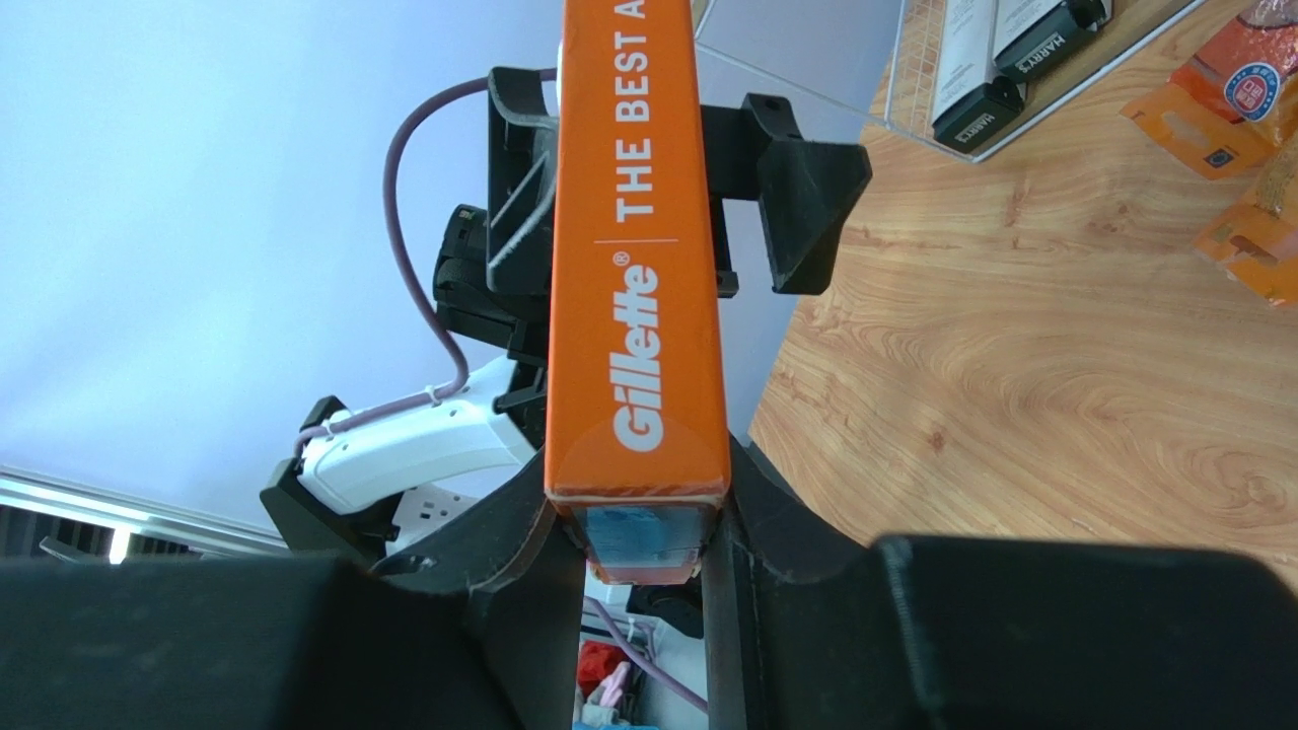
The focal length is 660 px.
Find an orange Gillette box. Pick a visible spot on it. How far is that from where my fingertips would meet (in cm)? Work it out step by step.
Where the fingertips would meet: at (637, 438), depth ≈ 14.9 cm
Orange Gillette box: at (637, 437), depth ≈ 9.3 cm
Forward = object depth - fingertip depth = 9.3 - 14.9 = -5.6 cm
Right of the fingertips ≈ 0.0 cm
Down from the fingertips ≈ -0.7 cm
Distance = sqrt(forward^2 + right^2 + down^2) = sqrt((-5.6)^2 + 0.0^2 + (-0.7)^2) = 5.6 cm
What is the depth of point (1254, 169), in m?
0.29
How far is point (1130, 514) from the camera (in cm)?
29.9
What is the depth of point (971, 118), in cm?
45.3
